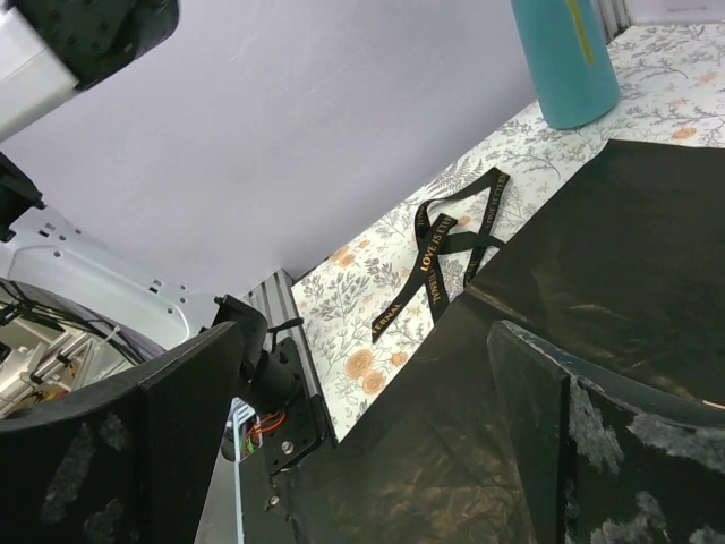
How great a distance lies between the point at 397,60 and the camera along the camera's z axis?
701mm

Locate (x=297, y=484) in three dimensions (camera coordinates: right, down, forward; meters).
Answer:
(-0.071, 0.213, 0.452)

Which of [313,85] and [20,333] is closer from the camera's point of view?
[313,85]

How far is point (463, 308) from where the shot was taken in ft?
1.54

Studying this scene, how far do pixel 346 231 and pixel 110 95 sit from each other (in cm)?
41.7

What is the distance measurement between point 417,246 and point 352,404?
0.24 m

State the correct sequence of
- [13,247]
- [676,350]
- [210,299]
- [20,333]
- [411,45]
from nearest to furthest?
[676,350], [13,247], [210,299], [411,45], [20,333]

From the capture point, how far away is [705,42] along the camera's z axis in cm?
58.0

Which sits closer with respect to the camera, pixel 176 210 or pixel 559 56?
pixel 559 56

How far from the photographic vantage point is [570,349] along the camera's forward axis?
1.264 feet

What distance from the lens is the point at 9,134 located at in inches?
12.33

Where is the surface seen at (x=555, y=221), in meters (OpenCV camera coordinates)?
(0.209, -0.061, 0.489)

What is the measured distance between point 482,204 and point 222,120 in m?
0.41

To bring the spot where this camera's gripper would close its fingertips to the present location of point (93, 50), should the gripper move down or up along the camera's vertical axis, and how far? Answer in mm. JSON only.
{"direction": "up", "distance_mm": 154}

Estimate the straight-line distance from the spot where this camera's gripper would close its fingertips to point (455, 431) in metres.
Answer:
0.28

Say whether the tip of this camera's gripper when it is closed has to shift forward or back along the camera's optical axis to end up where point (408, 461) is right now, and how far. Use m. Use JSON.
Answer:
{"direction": "forward", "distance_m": 0.248}

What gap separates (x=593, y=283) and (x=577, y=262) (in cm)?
3.4

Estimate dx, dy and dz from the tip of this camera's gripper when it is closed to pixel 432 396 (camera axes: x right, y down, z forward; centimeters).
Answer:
(6.5, 9.6, 27.9)

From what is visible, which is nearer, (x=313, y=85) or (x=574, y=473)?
(x=574, y=473)

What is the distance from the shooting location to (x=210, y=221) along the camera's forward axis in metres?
0.74

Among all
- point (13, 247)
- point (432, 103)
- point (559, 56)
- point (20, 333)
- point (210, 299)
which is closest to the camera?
point (13, 247)

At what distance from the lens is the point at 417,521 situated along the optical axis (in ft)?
1.17

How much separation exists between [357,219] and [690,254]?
20.80 inches

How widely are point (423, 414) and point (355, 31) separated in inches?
22.13

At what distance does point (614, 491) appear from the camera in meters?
0.07

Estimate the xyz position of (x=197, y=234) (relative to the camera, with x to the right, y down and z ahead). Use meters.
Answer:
(-0.285, -0.072, 0.745)

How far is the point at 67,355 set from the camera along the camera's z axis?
1167mm
